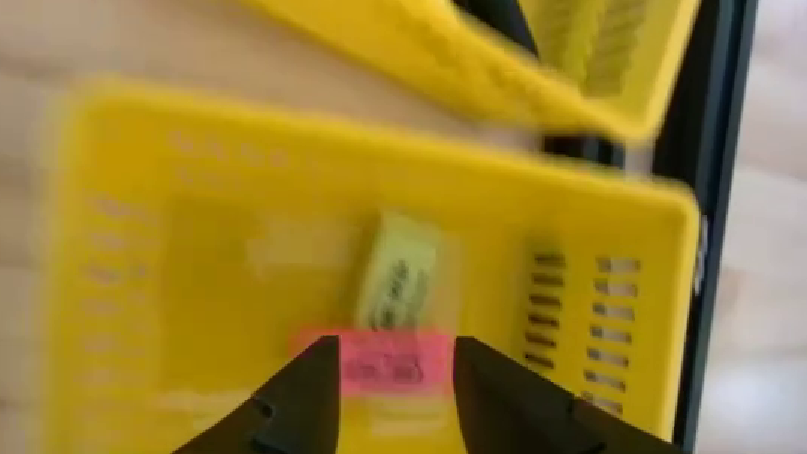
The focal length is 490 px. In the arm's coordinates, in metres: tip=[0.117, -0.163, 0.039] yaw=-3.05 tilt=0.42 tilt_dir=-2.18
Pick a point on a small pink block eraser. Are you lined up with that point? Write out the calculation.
Small pink block eraser: pixel (383, 360)
Spot straight below the gripper: (356, 328)
Offset right in the picture ~ 0.006 m
Offset up in the picture ~ -0.010 m
Picture right, in the arm's axes = (cos(yaw), sin(yaw)) = (cos(-3.05), sin(-3.05)) = (-0.996, -0.091)
Picture up, in the arm's axes = (-sin(yaw), cos(yaw)) = (0.091, -0.996)
Move = offset right * picture right + offset up * picture up = 0.006 * (-0.996, -0.091) + (-0.010) * (0.091, -0.996) = (-0.007, 0.009) m
New position = tip + move = (0.117, -0.163) + (-0.007, 0.009) = (0.110, -0.154) m
Length of the move = sqrt((-0.007)**2 + 0.009**2) = 0.011 m
Lined up (within 0.02 m)? 0.011 < 0.02, so yes
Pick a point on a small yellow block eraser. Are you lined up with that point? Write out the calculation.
Small yellow block eraser: pixel (396, 284)
Spot straight below the gripper: (356, 328)
Offset right in the picture ~ 0.013 m
Offset up in the picture ~ 0.013 m
Picture right, in the arm's axes = (cos(yaw), sin(yaw)) = (cos(-3.05), sin(-3.05)) = (-0.996, -0.091)
Picture up, in the arm's axes = (-sin(yaw), cos(yaw)) = (0.091, -0.996)
Move = offset right * picture right + offset up * picture up = 0.013 * (-0.996, -0.091) + 0.013 * (0.091, -0.996) = (-0.012, -0.014) m
New position = tip + move = (0.117, -0.163) + (-0.012, -0.014) = (0.105, -0.177) m
Length of the move = sqrt((-0.012)**2 + (-0.014)**2) = 0.018 m
Lined up (within 0.02 m)? 0.018 < 0.02, so yes
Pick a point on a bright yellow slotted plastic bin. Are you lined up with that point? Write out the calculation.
Bright yellow slotted plastic bin: pixel (127, 299)
Spot straight below the gripper: (356, 328)
Offset right in the picture ~ -0.062 m
Offset up in the picture ~ 0.012 m
Picture right, in the arm's axes = (cos(yaw), sin(yaw)) = (cos(-3.05), sin(-3.05)) = (-0.996, -0.091)
Picture up, in the arm's axes = (-sin(yaw), cos(yaw)) = (0.091, -0.996)
Move = offset right * picture right + offset up * picture up = -0.062 * (-0.996, -0.091) + 0.012 * (0.091, -0.996) = (0.063, -0.006) m
New position = tip + move = (0.117, -0.163) + (0.063, -0.006) = (0.180, -0.169) m
Length of the move = sqrt(0.063**2 + (-0.006)**2) = 0.063 m
Lined up (within 0.02 m)? 0.063 >= 0.02, so no
